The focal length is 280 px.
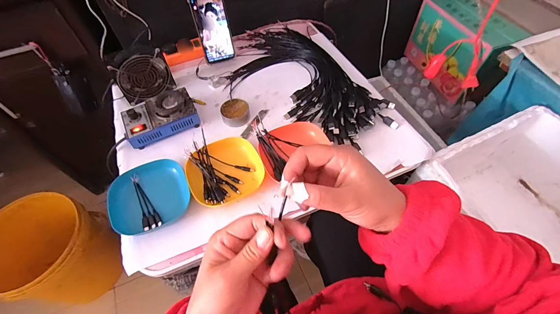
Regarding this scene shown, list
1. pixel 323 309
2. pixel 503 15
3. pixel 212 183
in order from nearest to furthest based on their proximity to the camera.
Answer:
pixel 323 309, pixel 212 183, pixel 503 15

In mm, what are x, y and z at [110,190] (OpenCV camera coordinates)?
(-314, 62, 517)

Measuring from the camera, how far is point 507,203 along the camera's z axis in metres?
0.722

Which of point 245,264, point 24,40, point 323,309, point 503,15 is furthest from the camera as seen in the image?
point 503,15

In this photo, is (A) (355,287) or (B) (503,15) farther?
(B) (503,15)

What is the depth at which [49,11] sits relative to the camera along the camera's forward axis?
0.612 m

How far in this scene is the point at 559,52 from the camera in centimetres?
66.8

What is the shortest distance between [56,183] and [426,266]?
1632mm

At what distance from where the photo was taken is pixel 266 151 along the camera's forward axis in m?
0.560

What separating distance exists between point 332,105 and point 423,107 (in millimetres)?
591

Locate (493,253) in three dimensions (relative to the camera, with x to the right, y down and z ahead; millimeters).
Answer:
(219, 99, 287)

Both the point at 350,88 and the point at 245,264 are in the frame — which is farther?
the point at 350,88

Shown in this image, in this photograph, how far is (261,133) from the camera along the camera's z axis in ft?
1.854

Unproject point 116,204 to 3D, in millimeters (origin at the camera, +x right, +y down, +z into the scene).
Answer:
(-297, 86, 507)

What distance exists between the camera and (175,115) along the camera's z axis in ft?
1.966

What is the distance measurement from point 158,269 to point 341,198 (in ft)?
1.209

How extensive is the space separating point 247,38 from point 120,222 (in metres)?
0.578

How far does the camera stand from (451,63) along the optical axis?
0.961 meters

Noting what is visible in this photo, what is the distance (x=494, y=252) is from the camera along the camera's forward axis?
0.942ft

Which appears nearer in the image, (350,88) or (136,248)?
(136,248)

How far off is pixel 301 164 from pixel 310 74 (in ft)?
1.636

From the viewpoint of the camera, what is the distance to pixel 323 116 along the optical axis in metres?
0.604

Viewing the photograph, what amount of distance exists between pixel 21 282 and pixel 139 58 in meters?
0.753
